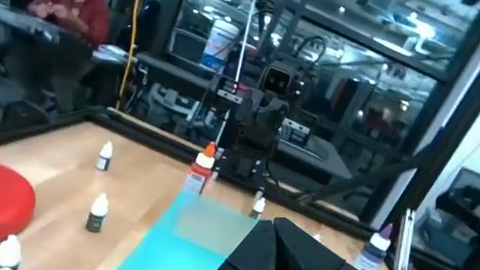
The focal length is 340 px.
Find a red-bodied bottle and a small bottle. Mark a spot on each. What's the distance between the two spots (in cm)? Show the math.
Red-bodied bottle: at (198, 176), depth ≈ 54.4 cm
Small bottle: at (99, 205), depth ≈ 40.5 cm
Gap across the image ≈ 11.0 cm
Depth gap = 54.4 − 40.5 = 13.9 cm
Total distance = √(gap across the image² + depth gap²) = √(11.0² + 13.9²) = 17.7 cm
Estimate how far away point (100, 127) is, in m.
0.757
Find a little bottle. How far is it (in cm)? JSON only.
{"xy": [8, 252], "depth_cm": 28.3}
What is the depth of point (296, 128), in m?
0.589
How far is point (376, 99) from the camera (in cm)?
298.5
